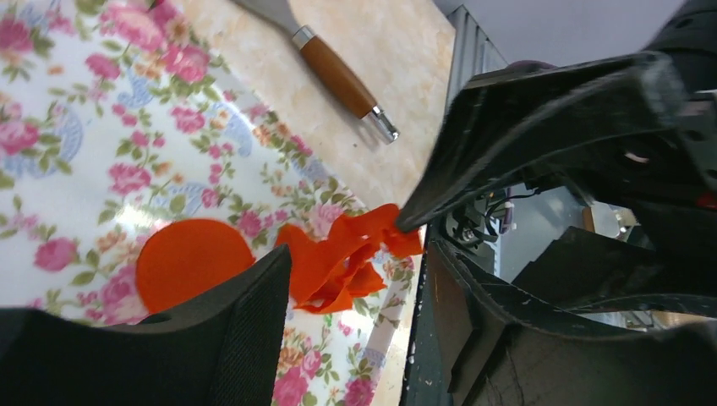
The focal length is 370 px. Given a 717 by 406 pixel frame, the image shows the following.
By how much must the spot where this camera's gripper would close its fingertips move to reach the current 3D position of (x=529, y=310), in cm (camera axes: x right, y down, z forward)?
(3.8, 0.5, -6.6)

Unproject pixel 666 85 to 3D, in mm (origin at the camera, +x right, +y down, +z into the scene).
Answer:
(87, -34, 104)

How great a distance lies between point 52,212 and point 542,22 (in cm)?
66.6

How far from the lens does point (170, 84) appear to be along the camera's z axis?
0.752 feet

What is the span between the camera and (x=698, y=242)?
0.510 ft

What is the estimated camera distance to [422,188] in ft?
0.613

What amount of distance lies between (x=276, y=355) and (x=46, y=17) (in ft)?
0.707

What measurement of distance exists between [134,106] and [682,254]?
0.296 m

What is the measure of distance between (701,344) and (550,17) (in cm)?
67.2

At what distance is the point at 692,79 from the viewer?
145 millimetres

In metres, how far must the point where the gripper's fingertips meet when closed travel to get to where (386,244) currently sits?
0.049

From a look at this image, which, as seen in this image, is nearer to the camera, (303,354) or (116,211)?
(116,211)

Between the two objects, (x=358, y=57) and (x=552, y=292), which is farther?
(x=358, y=57)

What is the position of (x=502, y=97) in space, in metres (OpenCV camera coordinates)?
(0.062, -0.047, 0.163)

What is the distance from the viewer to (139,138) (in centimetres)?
20.7

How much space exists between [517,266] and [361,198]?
269mm

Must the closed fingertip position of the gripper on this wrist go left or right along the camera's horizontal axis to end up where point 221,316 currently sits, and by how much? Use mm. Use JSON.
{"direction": "left", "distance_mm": 30}

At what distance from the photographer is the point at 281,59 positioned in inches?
11.82

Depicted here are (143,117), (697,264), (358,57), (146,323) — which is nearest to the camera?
(146,323)

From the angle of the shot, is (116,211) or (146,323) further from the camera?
(116,211)

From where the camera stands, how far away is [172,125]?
0.731 ft

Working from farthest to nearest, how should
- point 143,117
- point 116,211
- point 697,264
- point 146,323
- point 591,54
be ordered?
point 591,54 > point 143,117 > point 116,211 > point 697,264 > point 146,323

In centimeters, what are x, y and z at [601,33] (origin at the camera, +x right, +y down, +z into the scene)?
(37.7, -27.0, 57.5)

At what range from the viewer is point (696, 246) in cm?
15.8

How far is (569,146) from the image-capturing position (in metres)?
0.132

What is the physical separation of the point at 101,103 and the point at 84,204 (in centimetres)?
5.8

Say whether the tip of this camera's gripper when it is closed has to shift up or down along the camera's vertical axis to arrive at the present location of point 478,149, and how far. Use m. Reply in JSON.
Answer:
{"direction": "up", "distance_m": 0.044}
